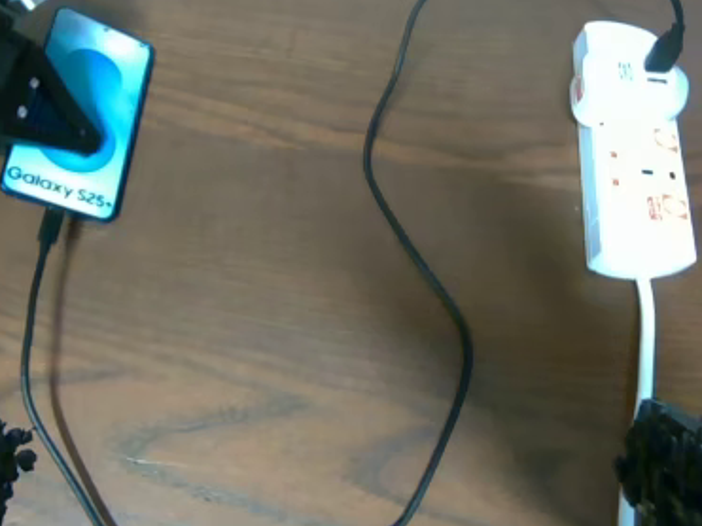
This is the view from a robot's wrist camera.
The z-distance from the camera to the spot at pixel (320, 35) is 49.2 centimetres.
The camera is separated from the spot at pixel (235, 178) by 43.3 centimetres.
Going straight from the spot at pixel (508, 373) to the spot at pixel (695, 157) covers 22.9 centimetres.
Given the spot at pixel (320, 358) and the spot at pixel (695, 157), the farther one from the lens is the spot at pixel (695, 157).
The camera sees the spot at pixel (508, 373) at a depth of 38.9 centimetres.
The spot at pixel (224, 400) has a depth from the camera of 37.0 centimetres.
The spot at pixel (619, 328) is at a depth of 40.7 centimetres.
